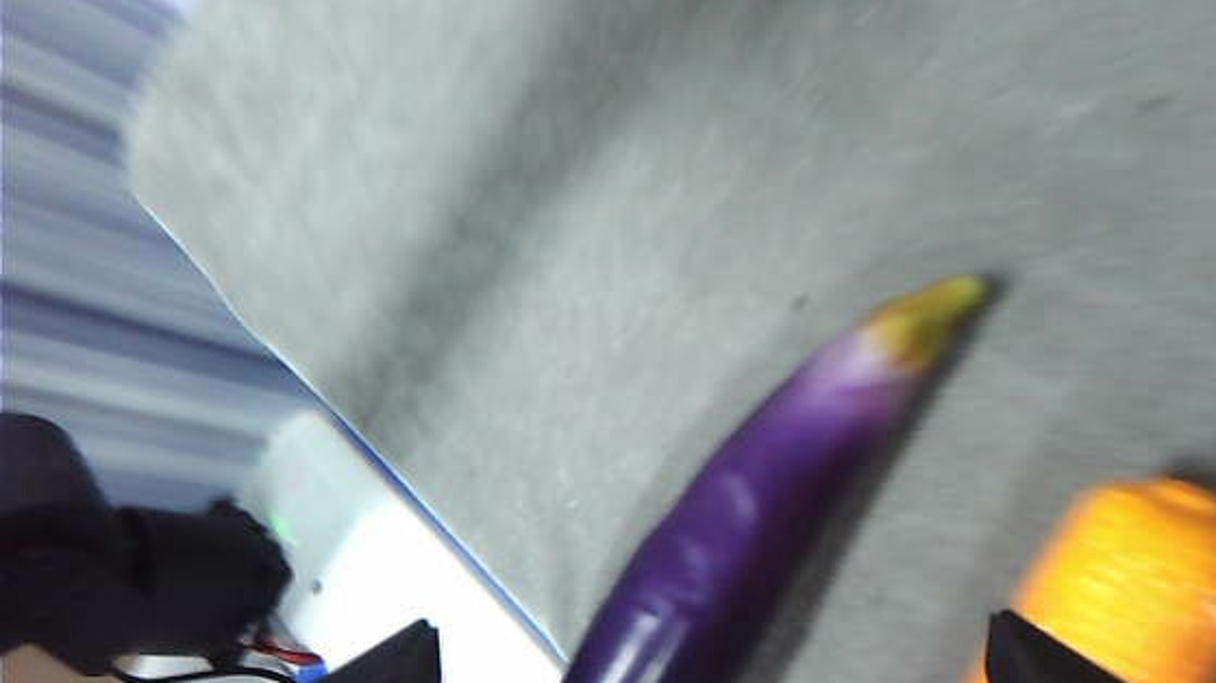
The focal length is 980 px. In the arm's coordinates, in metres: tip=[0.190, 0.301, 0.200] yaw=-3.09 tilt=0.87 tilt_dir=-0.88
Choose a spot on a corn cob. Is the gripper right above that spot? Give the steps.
Corn cob: pixel (1147, 599)
Spot straight below the gripper: (1091, 681)
Gap right in the image ≈ 0.024 m
Gap up in the image ≈ 0.017 m
Image right, in the arm's axes = (cos(yaw), sin(yaw)) = (cos(-3.09), sin(-3.09)) = (-0.999, -0.052)
Image up, in the arm's axes = (-sin(yaw), cos(yaw)) = (0.052, -0.999)
Move = gap right * image right + gap up * image up = 0.024 * (-0.999, -0.052) + 0.017 * (0.052, -0.999) = (-0.023, -0.018) m
New position = tip + move = (0.190, 0.301) + (-0.023, -0.018) = (0.167, 0.283) m
Length of the move = sqrt((-0.023)^2 + (-0.018)^2) = 0.029 m
Lined up (within 0.02 m)? 0.029 >= 0.02, so no
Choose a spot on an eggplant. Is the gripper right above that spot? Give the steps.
Eggplant: pixel (740, 555)
Spot straight below the gripper: (1091, 681)
Gap right in the image ≈ -0.084 m
Gap up in the image ≈ 0.034 m
Image right, in the arm's axes = (cos(yaw), sin(yaw)) = (cos(-3.09), sin(-3.09)) = (-0.999, -0.052)
Image up, in the arm's axes = (-sin(yaw), cos(yaw)) = (0.052, -0.999)
Move = gap right * image right + gap up * image up = -0.084 * (-0.999, -0.052) + 0.034 * (0.052, -0.999) = (0.086, -0.030) m
New position = tip + move = (0.190, 0.301) + (0.086, -0.030) = (0.276, 0.271) m
Length of the move = sqrt(0.086^2 + (-0.030)^2) = 0.091 m
Lined up (within 0.02 m)? 0.091 >= 0.02, so no
